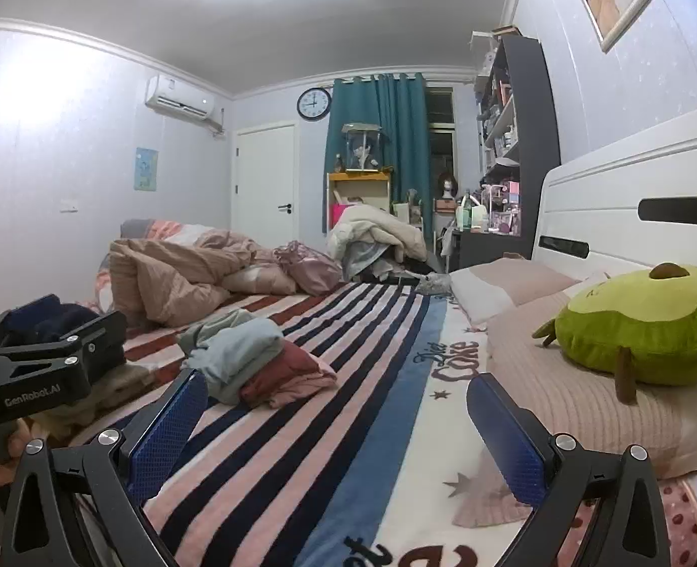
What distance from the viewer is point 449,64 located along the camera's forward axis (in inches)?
102.24

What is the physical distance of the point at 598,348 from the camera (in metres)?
0.35

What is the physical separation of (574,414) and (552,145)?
158.5 cm

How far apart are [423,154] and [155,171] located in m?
2.70

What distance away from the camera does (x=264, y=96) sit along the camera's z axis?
10.885 ft

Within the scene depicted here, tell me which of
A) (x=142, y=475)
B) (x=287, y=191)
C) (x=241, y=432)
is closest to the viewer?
(x=142, y=475)

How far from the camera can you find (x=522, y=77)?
1.25 meters

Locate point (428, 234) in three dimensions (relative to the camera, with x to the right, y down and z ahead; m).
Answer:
(0.802, -0.483, 3.007)

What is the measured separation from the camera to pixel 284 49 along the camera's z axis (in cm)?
243.8

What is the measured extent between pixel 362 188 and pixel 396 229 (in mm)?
1165

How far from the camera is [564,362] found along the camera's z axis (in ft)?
1.47

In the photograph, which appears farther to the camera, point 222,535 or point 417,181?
point 417,181

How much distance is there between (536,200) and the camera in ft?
4.54

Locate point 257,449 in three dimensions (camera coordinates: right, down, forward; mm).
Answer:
(-130, 240, 390)

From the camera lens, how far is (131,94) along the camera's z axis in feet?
6.46

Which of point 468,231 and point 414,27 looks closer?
point 468,231

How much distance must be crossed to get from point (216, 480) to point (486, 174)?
2.82 m

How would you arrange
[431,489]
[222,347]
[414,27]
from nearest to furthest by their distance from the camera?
[431,489] < [222,347] < [414,27]

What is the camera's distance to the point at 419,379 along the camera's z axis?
0.62 metres

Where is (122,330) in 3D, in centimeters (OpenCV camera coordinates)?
(-14.5, 3.0, 16.0)

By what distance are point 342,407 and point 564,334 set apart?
41.8 cm

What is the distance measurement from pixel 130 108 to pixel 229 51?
1143 mm

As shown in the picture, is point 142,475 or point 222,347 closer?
point 142,475
